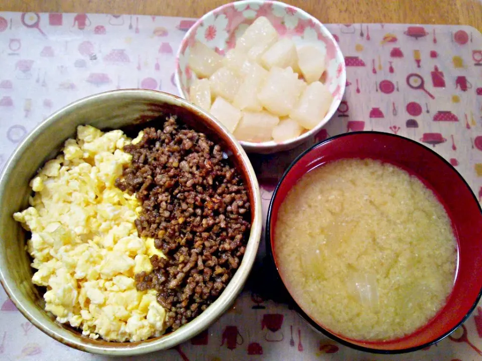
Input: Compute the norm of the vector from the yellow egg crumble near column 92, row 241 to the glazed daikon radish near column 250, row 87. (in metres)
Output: 0.13 metres.
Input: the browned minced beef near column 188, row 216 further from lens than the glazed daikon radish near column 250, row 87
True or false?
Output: False.
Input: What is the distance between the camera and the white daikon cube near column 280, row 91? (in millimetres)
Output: 341 millimetres.
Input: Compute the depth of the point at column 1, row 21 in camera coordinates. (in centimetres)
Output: 39 centimetres.
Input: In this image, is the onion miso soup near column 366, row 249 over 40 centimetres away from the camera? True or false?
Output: False.
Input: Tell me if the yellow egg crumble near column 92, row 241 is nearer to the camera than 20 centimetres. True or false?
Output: False.
